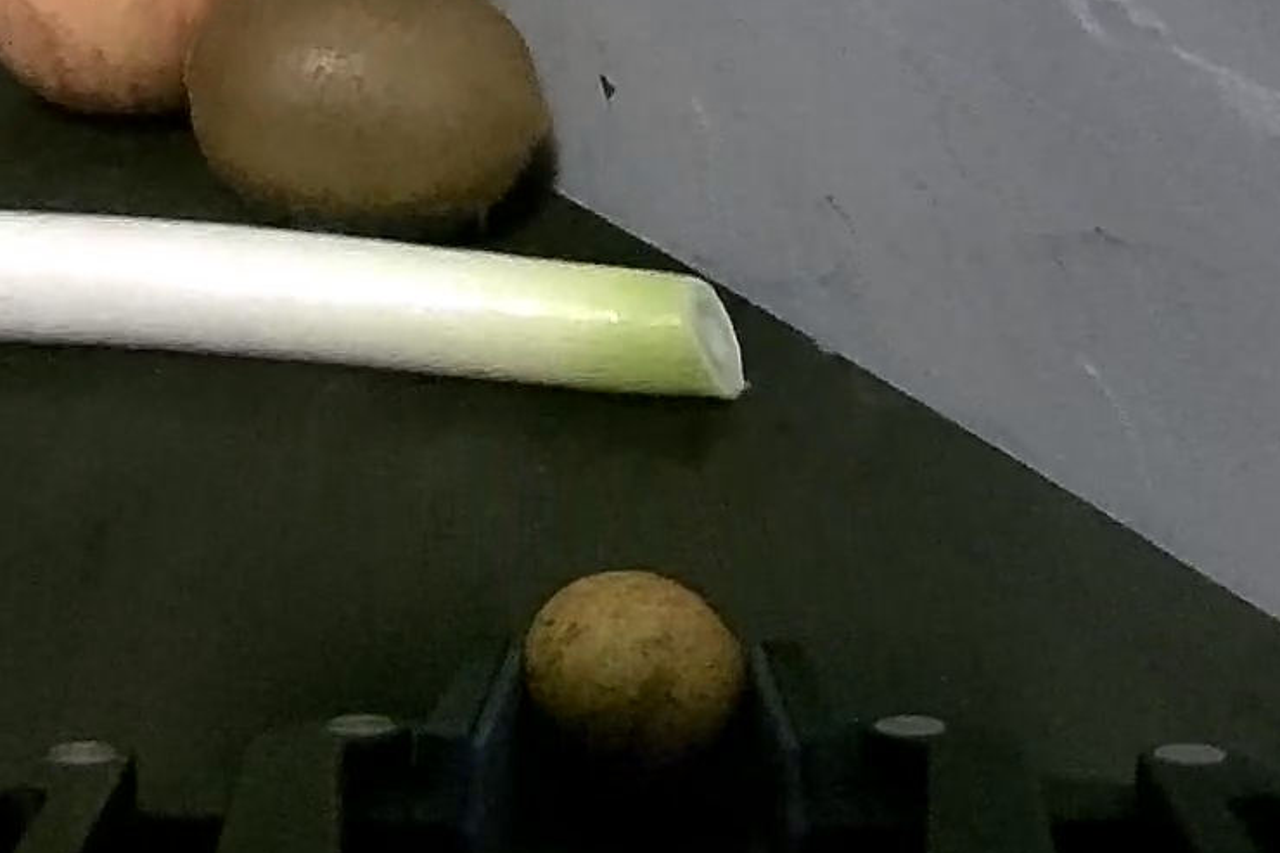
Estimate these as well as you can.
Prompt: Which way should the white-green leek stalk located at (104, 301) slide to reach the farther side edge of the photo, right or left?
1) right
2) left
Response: 1

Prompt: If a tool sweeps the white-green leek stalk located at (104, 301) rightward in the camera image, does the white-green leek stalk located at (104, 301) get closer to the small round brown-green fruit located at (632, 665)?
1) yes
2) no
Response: 1

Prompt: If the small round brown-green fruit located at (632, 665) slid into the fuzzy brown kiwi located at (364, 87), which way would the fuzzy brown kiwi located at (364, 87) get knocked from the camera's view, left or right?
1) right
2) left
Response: 2

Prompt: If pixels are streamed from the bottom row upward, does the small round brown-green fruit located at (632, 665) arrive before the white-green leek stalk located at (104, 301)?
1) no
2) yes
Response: 2

